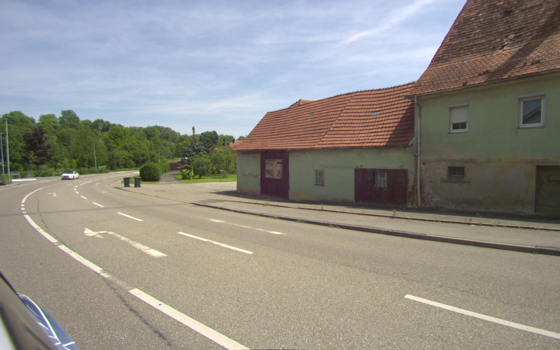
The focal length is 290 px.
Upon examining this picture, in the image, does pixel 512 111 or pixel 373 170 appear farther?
pixel 373 170

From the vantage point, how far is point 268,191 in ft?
76.4

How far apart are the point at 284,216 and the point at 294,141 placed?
1114 centimetres

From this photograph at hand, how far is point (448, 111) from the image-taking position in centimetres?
1250

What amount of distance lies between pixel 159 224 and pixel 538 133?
13.5 meters

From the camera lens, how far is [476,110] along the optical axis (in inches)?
460

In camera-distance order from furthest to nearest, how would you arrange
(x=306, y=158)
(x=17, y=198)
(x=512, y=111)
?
(x=17, y=198), (x=306, y=158), (x=512, y=111)

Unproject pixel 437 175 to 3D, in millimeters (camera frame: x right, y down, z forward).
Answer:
(7167, 44, 12897)

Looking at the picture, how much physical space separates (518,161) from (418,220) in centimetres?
544

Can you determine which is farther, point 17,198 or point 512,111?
point 17,198

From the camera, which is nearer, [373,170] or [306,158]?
[373,170]

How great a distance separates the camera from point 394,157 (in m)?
14.2

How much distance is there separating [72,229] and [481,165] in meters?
14.8

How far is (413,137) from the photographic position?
1370cm

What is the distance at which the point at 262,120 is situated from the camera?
97.0 ft

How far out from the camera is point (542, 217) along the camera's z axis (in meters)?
10.1

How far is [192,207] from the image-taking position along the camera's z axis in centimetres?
1571

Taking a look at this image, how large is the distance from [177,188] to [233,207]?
25.9 m

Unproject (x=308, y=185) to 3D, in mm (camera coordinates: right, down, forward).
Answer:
(2146, 707, 19173)

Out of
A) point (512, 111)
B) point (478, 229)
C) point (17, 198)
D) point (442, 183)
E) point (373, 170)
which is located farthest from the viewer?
point (17, 198)

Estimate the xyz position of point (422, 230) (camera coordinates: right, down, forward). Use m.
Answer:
(3.84, 1.43, 7.61)

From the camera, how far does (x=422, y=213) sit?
1199 cm

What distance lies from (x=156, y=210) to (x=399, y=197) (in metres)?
11.8
